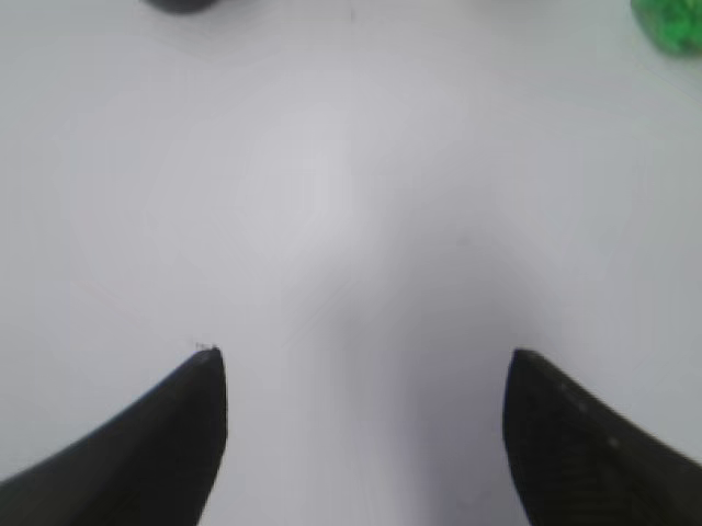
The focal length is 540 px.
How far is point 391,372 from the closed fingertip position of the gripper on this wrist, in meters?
0.14

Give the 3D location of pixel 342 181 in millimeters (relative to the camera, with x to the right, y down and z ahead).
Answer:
(-6, -32, 257)

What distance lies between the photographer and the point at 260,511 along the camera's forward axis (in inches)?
10.46

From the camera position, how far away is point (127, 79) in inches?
10.37

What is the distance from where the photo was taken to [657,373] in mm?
249

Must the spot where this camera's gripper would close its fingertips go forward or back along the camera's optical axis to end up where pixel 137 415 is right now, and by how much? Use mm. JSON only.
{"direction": "back", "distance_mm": 31}

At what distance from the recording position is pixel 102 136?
10.43 inches

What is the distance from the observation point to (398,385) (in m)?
0.26

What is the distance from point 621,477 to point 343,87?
8.53 inches

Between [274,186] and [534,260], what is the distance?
5.03 inches

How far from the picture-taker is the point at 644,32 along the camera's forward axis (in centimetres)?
24.5

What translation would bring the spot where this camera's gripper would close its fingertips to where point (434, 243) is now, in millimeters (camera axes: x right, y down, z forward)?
(36, -34, 135)

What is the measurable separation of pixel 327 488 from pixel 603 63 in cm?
23.8

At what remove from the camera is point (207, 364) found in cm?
10.8

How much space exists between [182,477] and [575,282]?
0.674ft

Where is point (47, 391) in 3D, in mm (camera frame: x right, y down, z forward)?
(-153, 72, 271)

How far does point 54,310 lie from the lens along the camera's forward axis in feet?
0.88

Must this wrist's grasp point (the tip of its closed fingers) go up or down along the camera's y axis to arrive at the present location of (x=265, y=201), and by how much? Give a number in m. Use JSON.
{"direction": "up", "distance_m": 0.055}

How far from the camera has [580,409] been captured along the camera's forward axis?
0.09 metres

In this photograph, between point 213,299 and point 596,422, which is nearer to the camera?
point 596,422

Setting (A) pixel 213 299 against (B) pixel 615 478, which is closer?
(B) pixel 615 478

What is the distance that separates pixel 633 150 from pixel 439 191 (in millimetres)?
89

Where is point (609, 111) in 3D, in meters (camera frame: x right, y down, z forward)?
(0.116, -0.062, 0.247)

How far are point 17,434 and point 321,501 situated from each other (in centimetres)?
15.7

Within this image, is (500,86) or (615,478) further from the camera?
(500,86)
